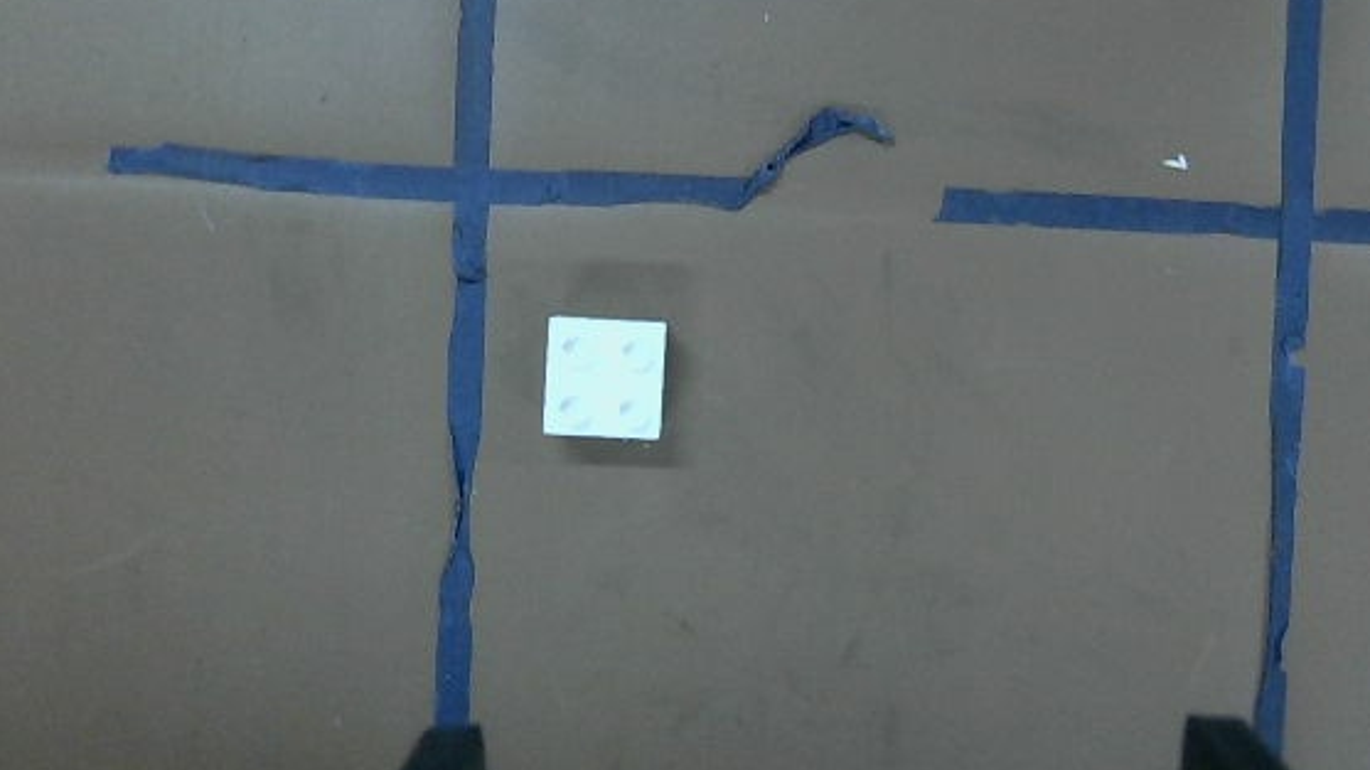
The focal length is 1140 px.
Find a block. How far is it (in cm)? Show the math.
Location: (603, 362)
Opposite edges: (547, 376), (663, 381)
Span in the image = √((663 − 547)² + (381 − 376)²) = 116 px
Real span ≈ 3.1 cm
Distance = focal length × real span / span in the image = 1140 × 3.1 / 116 = 30.5 cm
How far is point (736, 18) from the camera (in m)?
0.327
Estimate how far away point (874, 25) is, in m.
0.328
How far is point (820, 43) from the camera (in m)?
0.328
